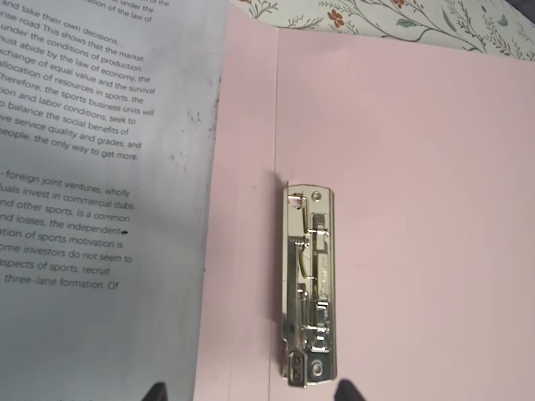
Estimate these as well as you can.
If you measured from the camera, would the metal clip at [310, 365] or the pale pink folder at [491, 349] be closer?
Looks like the metal clip.
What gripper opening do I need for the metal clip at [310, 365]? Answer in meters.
roughly 0.027 meters
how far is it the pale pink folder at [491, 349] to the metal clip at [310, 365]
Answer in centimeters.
Around 11.6 centimeters.
